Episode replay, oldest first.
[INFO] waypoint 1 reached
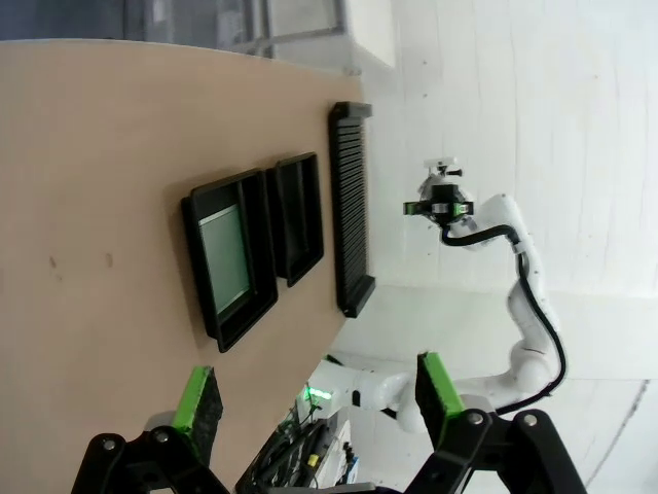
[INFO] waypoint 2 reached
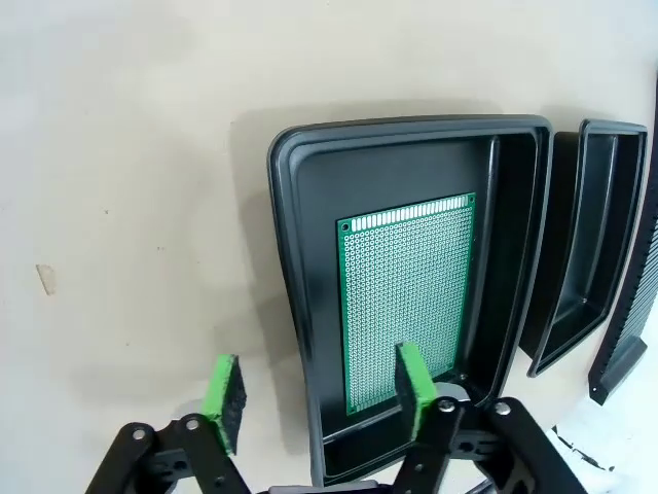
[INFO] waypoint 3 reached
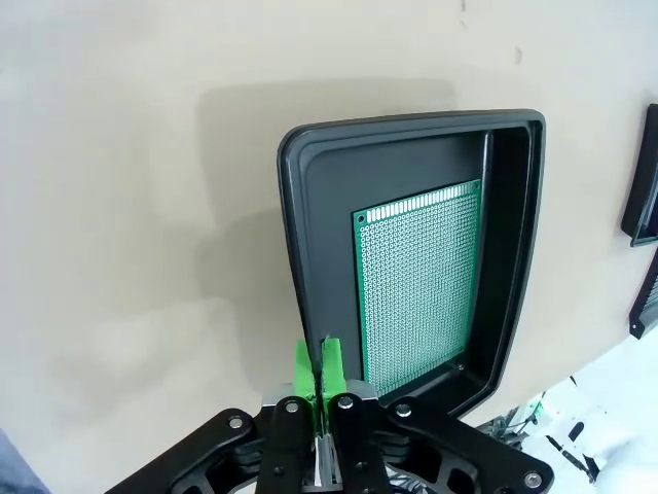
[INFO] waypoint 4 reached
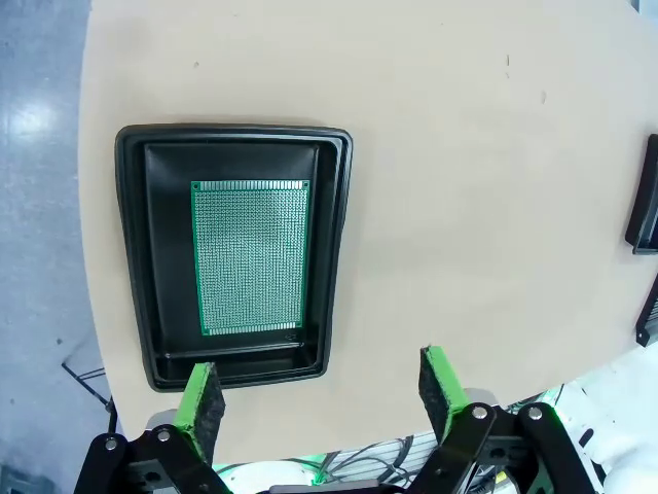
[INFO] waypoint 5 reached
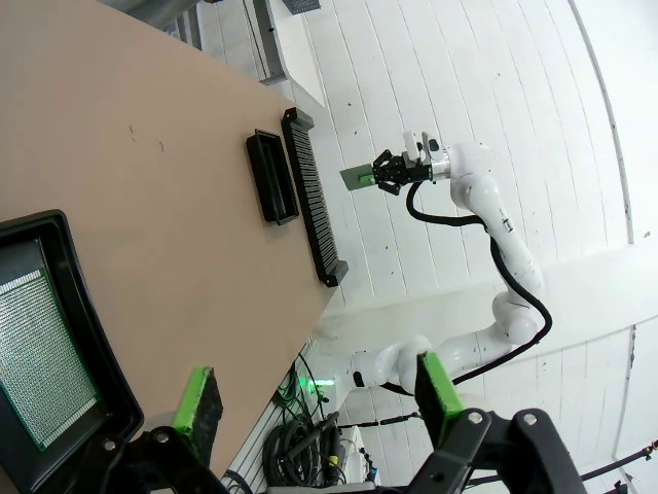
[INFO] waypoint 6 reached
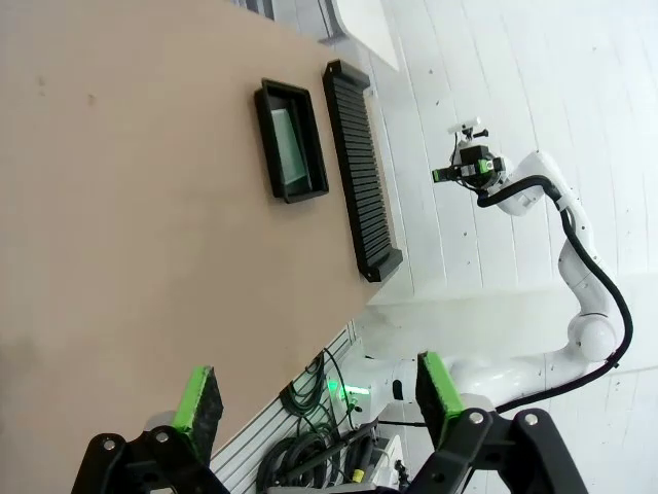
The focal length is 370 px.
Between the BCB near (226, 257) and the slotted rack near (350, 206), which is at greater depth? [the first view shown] the slotted rack
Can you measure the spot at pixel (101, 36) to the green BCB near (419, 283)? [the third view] about 18.9 cm
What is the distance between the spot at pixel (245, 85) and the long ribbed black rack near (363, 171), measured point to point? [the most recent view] about 37.4 cm
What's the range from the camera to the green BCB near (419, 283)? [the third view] about 17.9 cm
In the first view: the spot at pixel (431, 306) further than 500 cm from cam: no
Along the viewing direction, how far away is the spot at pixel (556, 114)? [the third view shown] about 23.7 cm
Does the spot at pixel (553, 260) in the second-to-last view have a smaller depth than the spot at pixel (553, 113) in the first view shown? no
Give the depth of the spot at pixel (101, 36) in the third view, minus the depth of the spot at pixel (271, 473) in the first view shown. -70.7 cm
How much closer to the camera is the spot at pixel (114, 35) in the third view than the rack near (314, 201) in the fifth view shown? 86.1 cm
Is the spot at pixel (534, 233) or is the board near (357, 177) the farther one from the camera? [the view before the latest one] the spot at pixel (534, 233)
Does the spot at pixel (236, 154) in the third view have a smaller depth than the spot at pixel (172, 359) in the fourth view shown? yes
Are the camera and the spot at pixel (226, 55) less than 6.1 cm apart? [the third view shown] no
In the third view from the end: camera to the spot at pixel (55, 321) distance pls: about 108.9 cm
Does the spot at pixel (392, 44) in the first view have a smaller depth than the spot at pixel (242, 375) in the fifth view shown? no
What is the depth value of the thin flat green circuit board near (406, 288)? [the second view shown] about 18.0 cm
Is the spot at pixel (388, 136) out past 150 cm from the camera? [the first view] yes
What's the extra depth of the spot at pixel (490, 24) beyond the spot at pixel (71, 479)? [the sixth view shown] about 129.5 cm
